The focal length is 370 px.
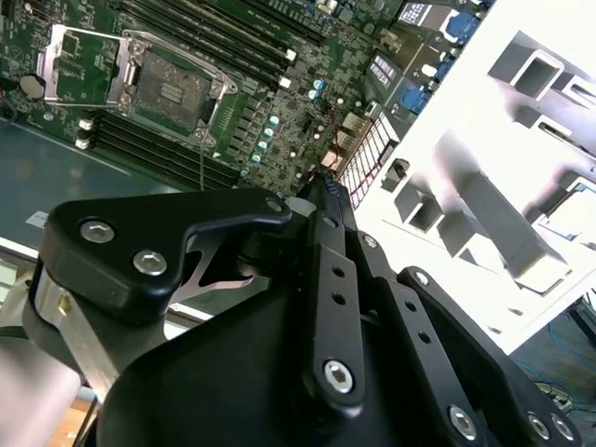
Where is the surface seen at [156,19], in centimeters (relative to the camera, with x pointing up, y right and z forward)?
(16.3, -11.3, 29.5)

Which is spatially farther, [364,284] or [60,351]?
[364,284]

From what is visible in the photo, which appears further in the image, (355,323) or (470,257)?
(470,257)

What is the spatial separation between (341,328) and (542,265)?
24.4cm

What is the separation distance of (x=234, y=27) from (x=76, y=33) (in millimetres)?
134

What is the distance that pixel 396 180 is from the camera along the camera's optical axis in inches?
7.88

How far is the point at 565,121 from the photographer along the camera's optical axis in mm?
340

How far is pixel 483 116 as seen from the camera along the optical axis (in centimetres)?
34.3

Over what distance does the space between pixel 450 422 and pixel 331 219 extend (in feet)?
0.25

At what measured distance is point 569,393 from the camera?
1805 mm

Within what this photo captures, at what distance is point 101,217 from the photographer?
8.0cm

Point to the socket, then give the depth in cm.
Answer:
[172, 88], 32.3 cm

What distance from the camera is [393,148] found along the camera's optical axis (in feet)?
0.65

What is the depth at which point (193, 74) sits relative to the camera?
317 mm

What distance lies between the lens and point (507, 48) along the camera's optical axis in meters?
0.31

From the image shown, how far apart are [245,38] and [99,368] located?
292 millimetres

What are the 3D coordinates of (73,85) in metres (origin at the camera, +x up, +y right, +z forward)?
(0.122, -0.201, 0.327)

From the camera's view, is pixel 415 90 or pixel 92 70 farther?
pixel 92 70
